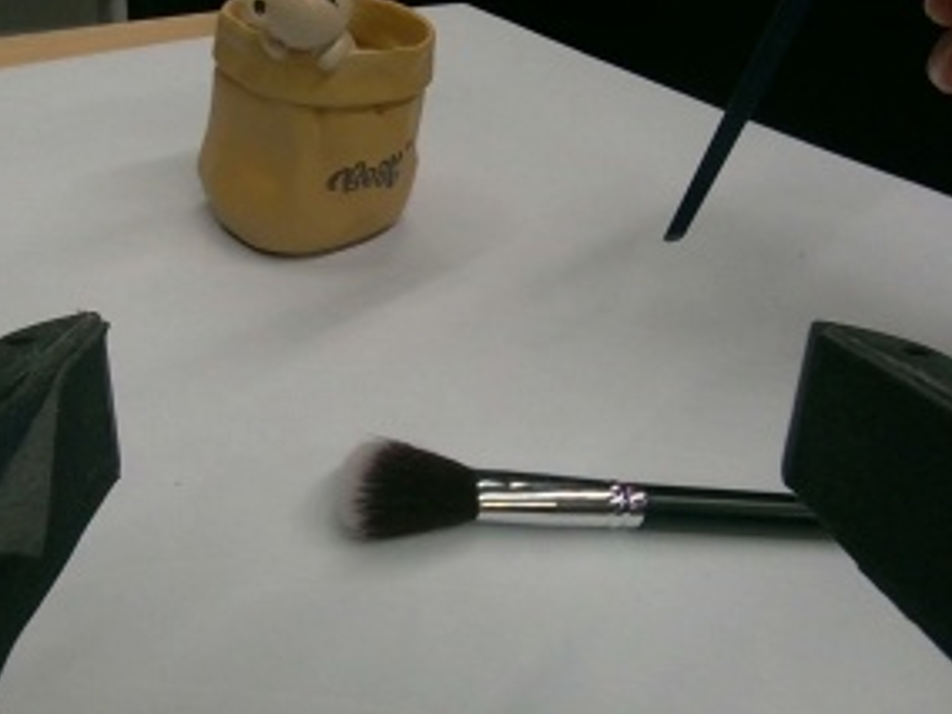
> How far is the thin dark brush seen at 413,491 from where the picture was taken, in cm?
About 18.0 cm.
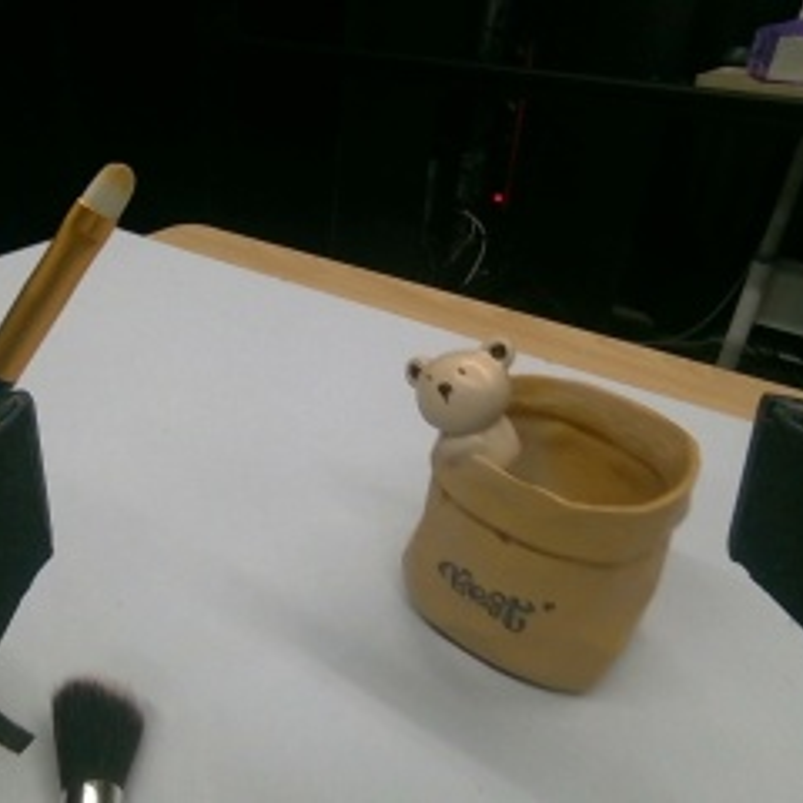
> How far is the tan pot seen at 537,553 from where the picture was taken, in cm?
About 20.6 cm.
